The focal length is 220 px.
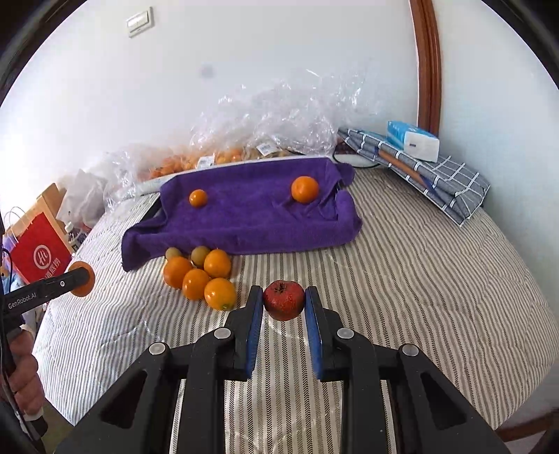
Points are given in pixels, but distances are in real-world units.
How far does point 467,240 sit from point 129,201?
2.294 feet

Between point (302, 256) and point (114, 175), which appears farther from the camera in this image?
point (114, 175)

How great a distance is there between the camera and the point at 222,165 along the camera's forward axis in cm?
42.5

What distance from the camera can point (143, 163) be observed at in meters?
0.421

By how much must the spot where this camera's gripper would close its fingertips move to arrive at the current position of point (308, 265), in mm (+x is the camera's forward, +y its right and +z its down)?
(117, 28, -4)

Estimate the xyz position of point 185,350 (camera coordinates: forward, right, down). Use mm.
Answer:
(69, -38, 44)

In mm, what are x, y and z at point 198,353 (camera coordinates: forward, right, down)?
(63, -29, 40)

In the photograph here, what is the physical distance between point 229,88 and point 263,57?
12.3 centimetres

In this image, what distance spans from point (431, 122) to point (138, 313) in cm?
81.0

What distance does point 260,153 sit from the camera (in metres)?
0.452

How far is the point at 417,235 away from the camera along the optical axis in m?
0.260

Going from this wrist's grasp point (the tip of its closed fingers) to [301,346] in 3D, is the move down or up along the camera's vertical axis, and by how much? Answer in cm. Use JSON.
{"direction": "down", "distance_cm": 6.2}

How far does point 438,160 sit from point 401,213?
0.238m

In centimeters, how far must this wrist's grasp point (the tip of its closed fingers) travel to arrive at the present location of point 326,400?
10.2

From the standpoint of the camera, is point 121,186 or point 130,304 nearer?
point 130,304

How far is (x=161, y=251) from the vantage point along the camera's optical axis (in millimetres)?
280

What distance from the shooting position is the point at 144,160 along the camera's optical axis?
1.398ft

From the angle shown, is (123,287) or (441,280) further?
(123,287)

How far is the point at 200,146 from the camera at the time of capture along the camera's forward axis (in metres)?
0.500

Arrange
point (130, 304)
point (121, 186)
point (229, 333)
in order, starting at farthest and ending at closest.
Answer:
point (121, 186) > point (130, 304) > point (229, 333)

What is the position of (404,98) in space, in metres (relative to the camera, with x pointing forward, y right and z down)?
(0.463, 0.356, -0.413)

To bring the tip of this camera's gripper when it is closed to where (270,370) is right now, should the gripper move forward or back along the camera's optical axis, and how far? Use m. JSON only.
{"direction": "forward", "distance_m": 0.033}

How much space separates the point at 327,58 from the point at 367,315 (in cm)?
58.1

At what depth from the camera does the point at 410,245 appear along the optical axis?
9.76 inches

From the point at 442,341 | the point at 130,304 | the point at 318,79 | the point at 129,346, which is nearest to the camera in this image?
the point at 442,341

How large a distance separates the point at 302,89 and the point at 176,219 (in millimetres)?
354

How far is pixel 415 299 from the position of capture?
0.629 feet
